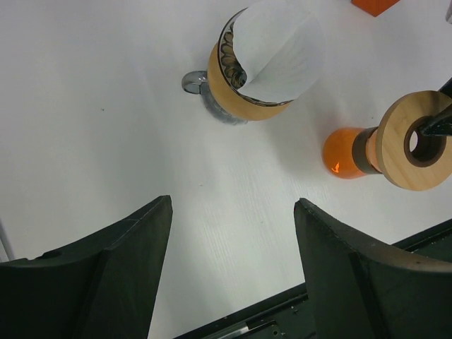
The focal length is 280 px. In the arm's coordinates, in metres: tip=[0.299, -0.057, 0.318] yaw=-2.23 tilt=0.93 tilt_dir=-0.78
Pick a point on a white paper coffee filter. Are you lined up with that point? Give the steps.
White paper coffee filter: pixel (278, 35)
Where the gripper would land if lowered vertically: (204, 191)
Gap right in the image ≈ 0.076 m
Gap up in the image ≈ 0.178 m
Image right, in the arm's axes = (cos(yaw), sin(yaw)) = (cos(-2.23), sin(-2.23)) = (-0.612, -0.790)
Image up, in the arm's axes = (-sin(yaw), cos(yaw)) = (0.790, -0.612)
Move = gap right * image right + gap up * image up = 0.076 * (-0.612, -0.790) + 0.178 * (0.790, -0.612) = (0.094, -0.169) m
New position = tip + move = (0.299, -0.057) + (0.094, -0.169) = (0.393, -0.226) m
Distance to move = sqrt(0.094^2 + (-0.169)^2) = 0.193 m
Lined up (within 0.02 m)? 0.193 >= 0.02, so no
